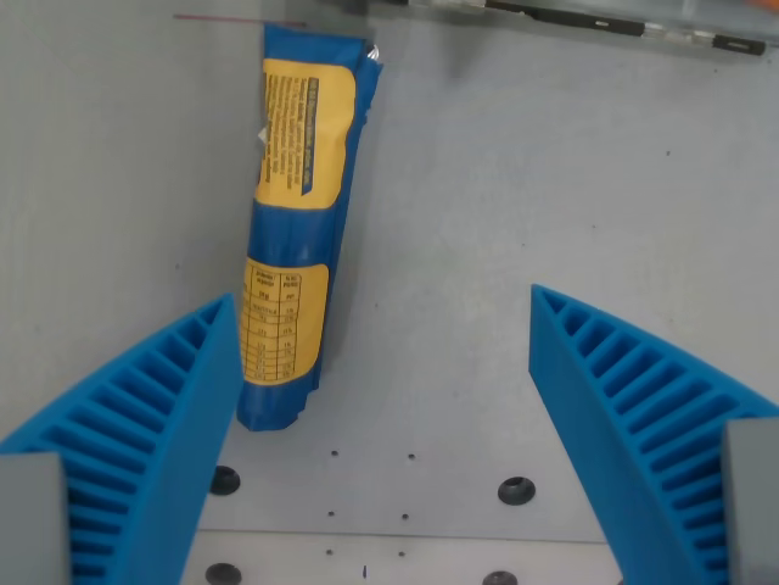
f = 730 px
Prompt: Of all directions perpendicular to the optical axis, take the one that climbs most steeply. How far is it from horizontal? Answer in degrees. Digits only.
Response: 26

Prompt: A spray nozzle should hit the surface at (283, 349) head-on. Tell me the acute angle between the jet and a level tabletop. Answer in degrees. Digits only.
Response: 67

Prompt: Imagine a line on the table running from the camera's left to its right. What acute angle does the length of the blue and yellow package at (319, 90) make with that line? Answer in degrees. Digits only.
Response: 81

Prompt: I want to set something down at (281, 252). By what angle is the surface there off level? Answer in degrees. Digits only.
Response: 8

